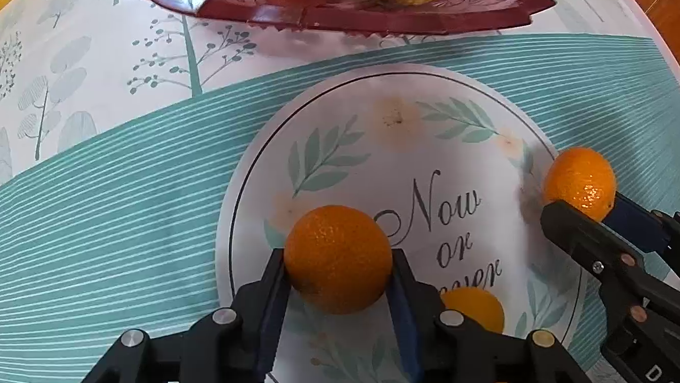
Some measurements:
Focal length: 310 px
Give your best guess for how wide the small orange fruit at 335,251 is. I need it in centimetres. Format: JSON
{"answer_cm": 3.5}
